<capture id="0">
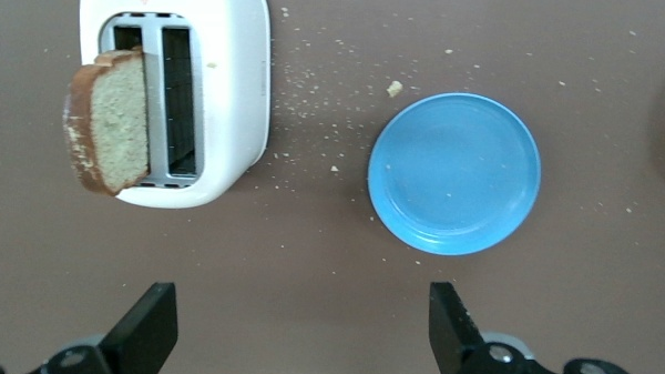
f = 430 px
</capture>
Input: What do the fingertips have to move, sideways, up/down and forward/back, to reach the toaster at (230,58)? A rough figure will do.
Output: left 8 cm, up 10 cm and forward 20 cm
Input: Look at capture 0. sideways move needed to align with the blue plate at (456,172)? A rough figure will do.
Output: right 16 cm
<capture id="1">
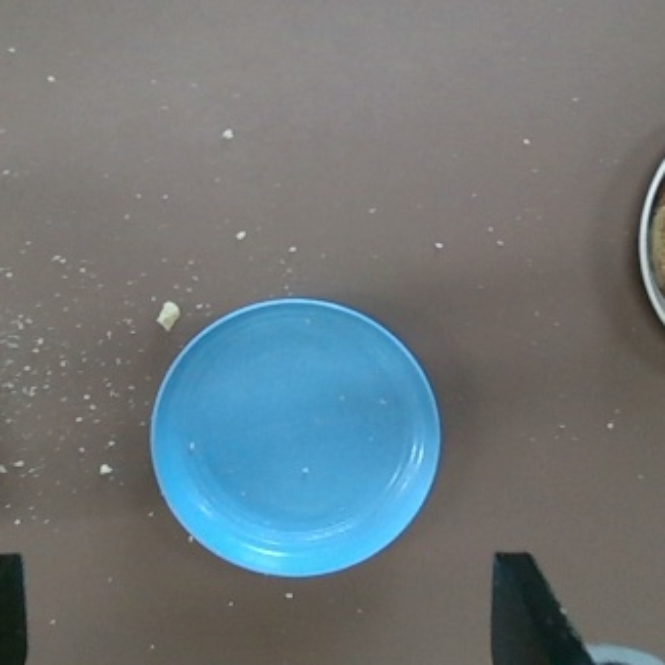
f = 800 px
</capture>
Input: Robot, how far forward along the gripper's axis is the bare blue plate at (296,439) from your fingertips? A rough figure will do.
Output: 39 cm
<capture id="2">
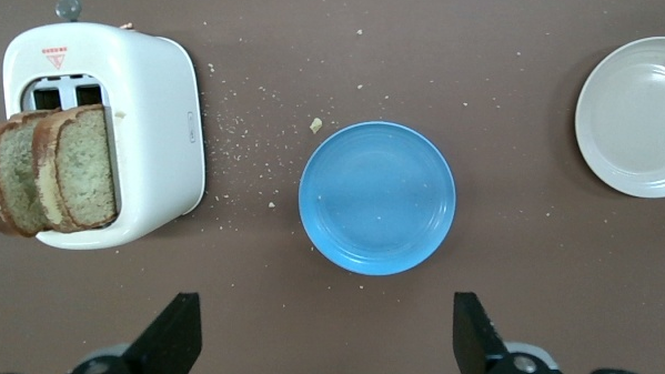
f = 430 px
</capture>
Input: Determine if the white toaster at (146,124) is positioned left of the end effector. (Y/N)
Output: Y
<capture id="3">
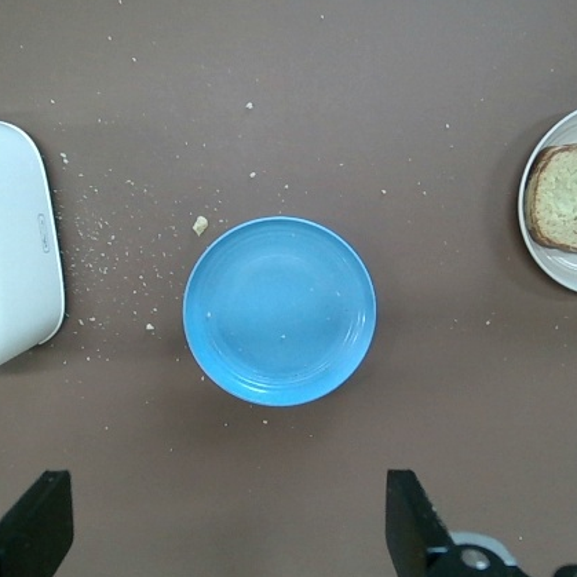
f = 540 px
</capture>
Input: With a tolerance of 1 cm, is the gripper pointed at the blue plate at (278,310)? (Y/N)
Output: N
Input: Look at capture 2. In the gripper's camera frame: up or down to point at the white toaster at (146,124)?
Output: up
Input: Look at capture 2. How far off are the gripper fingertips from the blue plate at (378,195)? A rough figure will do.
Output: 40 cm
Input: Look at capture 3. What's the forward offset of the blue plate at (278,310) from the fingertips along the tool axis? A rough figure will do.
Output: 40 cm
